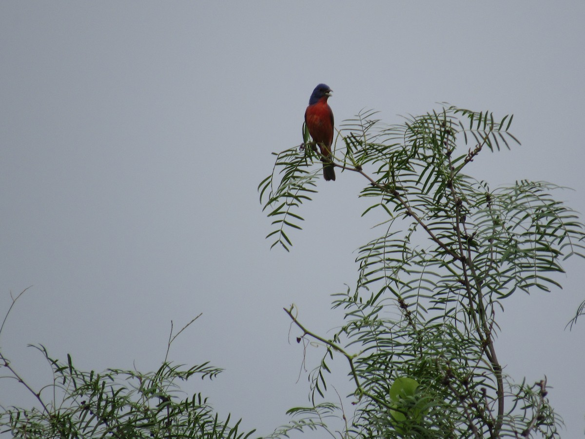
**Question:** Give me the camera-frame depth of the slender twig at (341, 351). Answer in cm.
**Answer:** 92.0 centimetres

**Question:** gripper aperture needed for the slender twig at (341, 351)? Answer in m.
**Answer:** 0.005 metres

